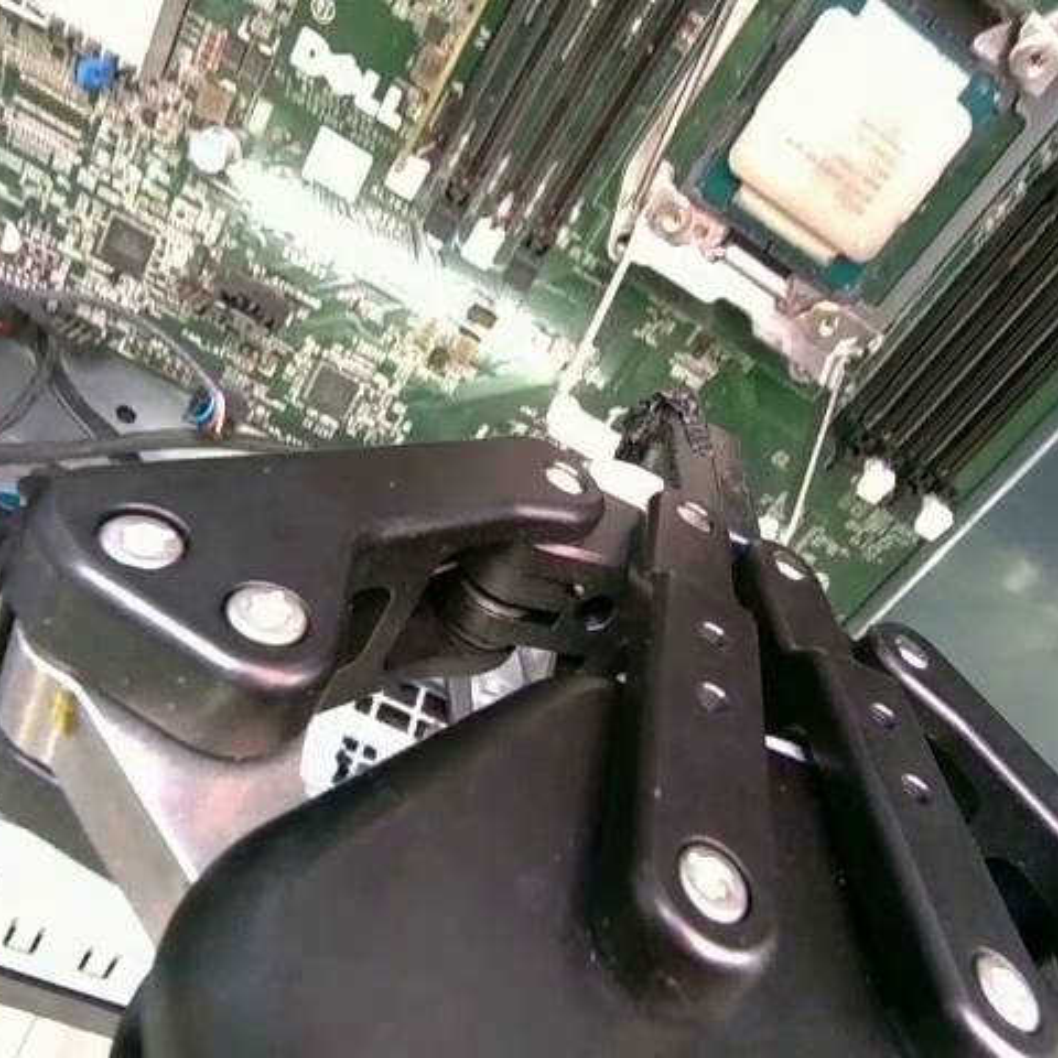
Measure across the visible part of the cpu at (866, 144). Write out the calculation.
Real span: about 4.3 cm
Edge pixels: (776, 78), (929, 190)
Span in the image = sqrt((929 - 776)^2 + (190 - 78)^2) = 190 px
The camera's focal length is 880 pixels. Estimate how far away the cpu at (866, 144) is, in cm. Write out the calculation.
Depth = focal length * real span / span in the image = 880 * 4.3 / 190 = 19.9 cm
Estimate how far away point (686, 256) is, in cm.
20.6
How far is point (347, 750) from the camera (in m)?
0.188
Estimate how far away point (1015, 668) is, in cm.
20.3
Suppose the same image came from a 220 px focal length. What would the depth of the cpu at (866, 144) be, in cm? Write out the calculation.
Depth = focal length * real span / span in the image = 220 * 4.3 / 190 = 5.0 cm
